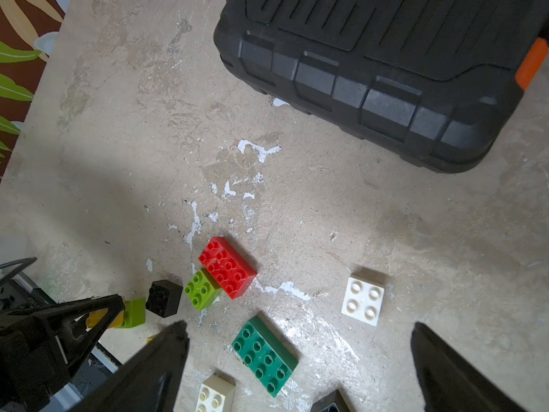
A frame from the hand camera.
How far forward along the tool axis does the black case at [404, 70] sit relative to the gripper's fingertips (cm)? 12.9 cm
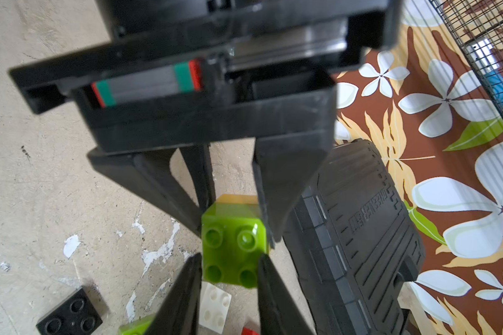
How far forward along the tool axis does the lime green brick at [234, 232] sit relative to the gripper's fingertips (cm)? 0.8 cm
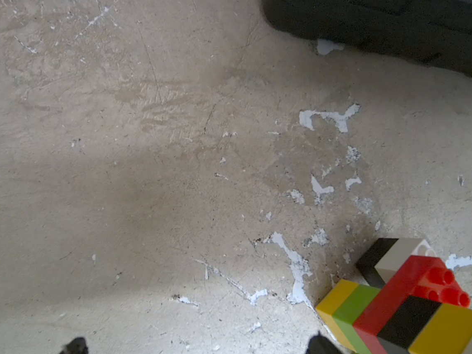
How far forward along the tool axis does the yellow square lego brick at [436, 348] sit relative to the gripper's fingertips (cm)? 2.1 cm
